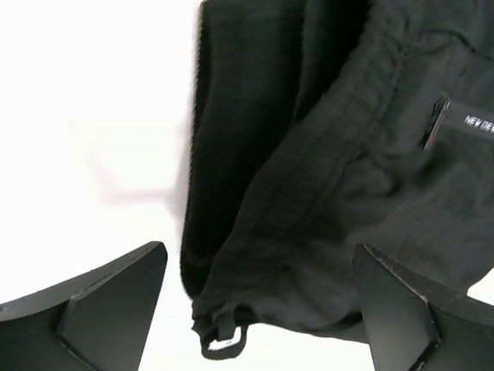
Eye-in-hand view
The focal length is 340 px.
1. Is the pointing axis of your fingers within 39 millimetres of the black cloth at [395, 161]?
no
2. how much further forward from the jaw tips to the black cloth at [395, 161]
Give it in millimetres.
approximately 58 millimetres
